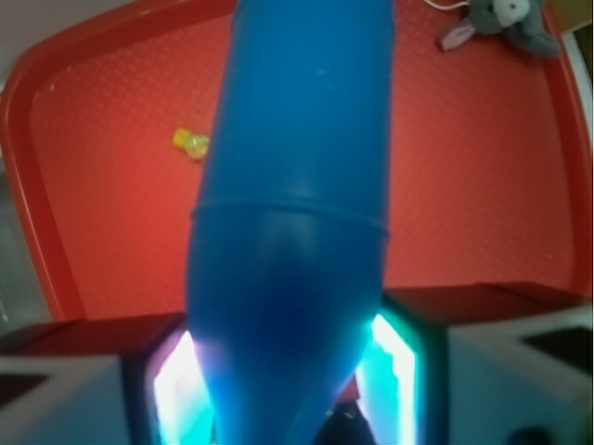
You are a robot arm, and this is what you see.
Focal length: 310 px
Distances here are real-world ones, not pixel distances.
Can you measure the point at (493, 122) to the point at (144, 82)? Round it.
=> Roughly 10 inches
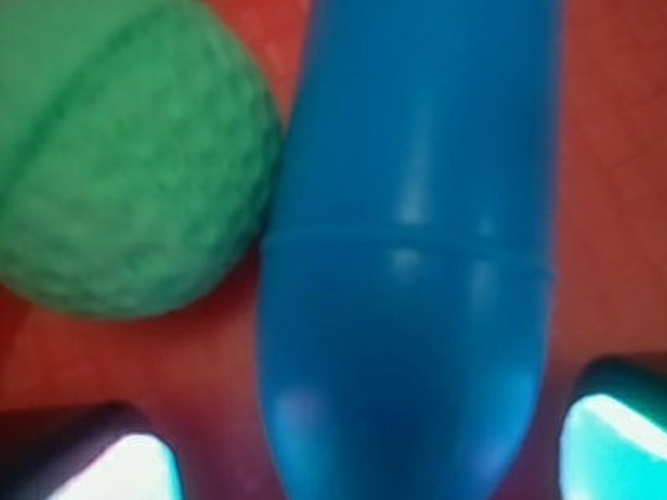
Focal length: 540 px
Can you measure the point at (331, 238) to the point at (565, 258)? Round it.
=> Roughly 2 inches
